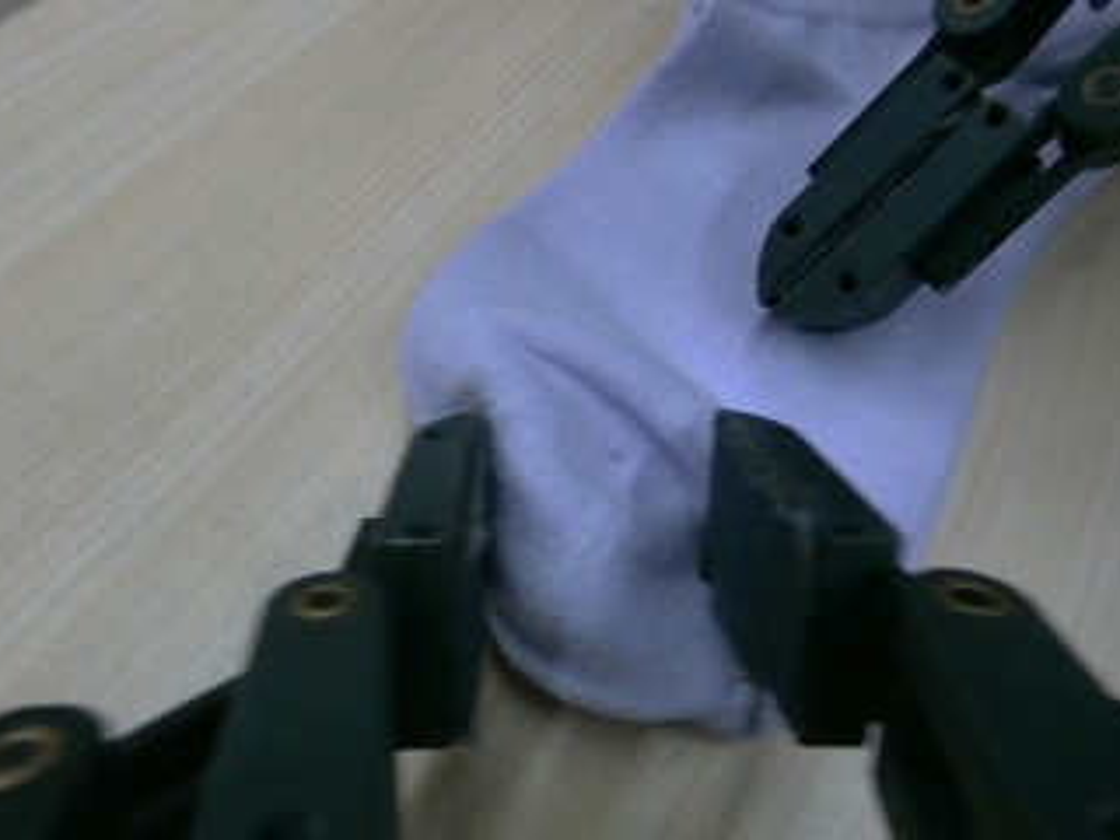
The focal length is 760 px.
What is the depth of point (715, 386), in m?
0.109
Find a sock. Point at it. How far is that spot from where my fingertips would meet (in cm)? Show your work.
Where the fingertips would meet: at (603, 470), depth: about 11.4 cm
Sock: at (593, 330), depth: about 10.8 cm
Ahead = object depth - fingertip depth = 10.8 - 11.4 = -0.6 cm
Right of the fingertips: about -0.2 cm
Down from the fingertips: about -2.0 cm
Distance = sqrt(ahead^2 + right^2 + down^2) = sqrt((-0.6)^2 + (-0.2)^2 + (-2.0)^2) = 2.1 cm
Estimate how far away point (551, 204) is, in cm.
13.4
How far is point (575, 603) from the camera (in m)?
0.085
